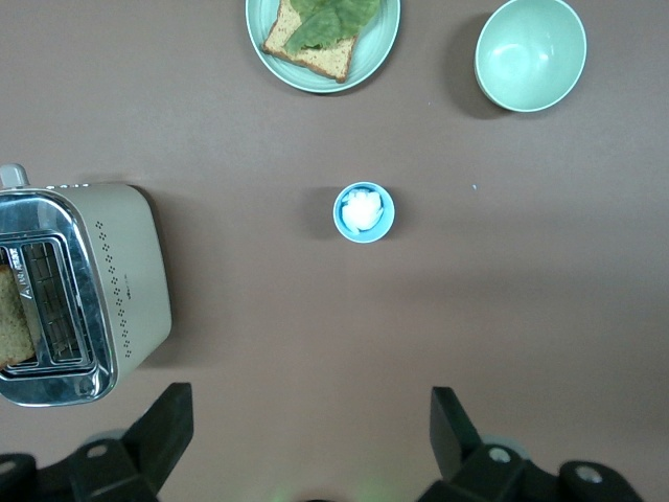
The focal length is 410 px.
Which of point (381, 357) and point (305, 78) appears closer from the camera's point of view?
point (305, 78)

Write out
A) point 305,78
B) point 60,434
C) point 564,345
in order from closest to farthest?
point 305,78 → point 564,345 → point 60,434

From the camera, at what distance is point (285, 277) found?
2.021ft

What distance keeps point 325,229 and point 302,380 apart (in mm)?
246

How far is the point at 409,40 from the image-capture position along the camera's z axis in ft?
1.781

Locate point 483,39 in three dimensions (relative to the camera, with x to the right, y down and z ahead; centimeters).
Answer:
(18.3, -27.2, 50.5)

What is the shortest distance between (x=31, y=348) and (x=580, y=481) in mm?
553

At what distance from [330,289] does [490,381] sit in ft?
0.967

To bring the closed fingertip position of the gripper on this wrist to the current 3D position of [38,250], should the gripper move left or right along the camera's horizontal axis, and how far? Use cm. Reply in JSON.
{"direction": "left", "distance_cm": 32.0}

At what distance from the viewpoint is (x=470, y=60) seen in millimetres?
546

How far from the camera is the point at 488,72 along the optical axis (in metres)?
0.531

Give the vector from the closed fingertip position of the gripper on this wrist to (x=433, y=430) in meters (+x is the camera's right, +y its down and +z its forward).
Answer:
(0.046, 0.002, -0.015)

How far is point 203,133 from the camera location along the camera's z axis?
0.575m

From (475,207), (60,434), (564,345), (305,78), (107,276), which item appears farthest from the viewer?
(60,434)

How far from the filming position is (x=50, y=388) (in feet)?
1.558

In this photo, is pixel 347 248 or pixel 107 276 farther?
pixel 347 248

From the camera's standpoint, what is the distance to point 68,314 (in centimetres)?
46.3

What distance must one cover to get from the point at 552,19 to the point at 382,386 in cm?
56.1

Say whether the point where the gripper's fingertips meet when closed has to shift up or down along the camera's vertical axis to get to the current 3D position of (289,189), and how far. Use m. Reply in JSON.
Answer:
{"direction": "up", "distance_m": 0.158}

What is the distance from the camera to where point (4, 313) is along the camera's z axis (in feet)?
1.429

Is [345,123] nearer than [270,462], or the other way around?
[345,123]

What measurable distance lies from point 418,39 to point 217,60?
275mm

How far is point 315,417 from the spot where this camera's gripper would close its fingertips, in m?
0.539

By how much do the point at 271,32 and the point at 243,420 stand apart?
585mm

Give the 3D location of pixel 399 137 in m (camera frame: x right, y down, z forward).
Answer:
(0.087, -0.166, 0.570)

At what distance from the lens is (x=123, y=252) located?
49.9cm

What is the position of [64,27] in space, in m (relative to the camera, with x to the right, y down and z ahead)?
(-0.374, -0.311, 0.549)
